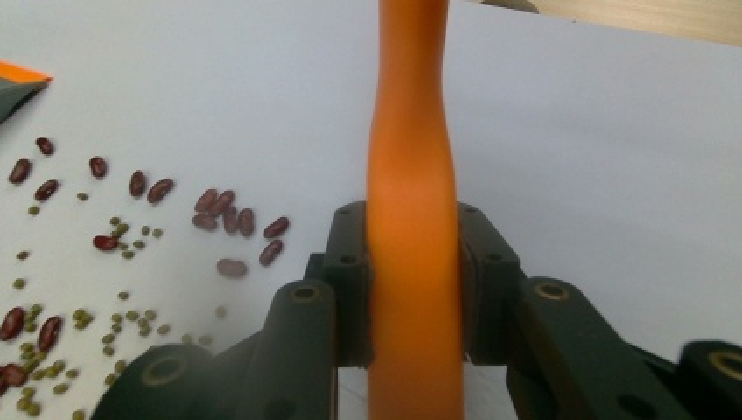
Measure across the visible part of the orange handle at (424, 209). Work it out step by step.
Physical span ≈ 2.0 cm
Opposite edges: (368, 210), (455, 209)
Apparent span = sqrt((455 - 368)^2 + (210 - 209)^2) = 87 px
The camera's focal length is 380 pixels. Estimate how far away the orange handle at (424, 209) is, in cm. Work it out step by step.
Distance = focal length * physical span / apparent span = 380 * 2.0 / 87 = 8.7 cm
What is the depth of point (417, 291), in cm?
8.2
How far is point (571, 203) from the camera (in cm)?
18.8
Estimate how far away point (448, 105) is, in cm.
22.5
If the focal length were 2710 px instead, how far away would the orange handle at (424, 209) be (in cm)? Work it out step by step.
Distance = focal length * physical span / apparent span = 2710 * 2.0 / 87 = 62.3 cm
